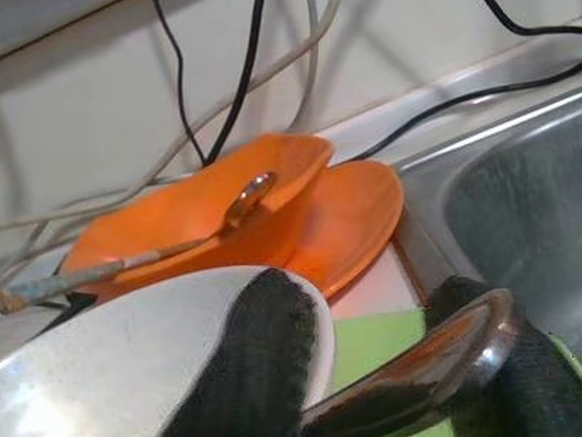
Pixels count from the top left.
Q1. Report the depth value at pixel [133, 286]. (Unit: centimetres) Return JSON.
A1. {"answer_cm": 30.3}

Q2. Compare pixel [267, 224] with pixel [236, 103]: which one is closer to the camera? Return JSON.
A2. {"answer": "pixel [267, 224]"}

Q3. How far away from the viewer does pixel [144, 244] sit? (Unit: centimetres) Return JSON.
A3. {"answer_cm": 41.9}

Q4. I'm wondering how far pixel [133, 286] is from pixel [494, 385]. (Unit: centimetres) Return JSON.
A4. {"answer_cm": 25.9}

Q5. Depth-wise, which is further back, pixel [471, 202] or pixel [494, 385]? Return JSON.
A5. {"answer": "pixel [471, 202]"}

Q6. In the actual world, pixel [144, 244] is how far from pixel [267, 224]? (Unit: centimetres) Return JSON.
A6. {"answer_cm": 14.5}

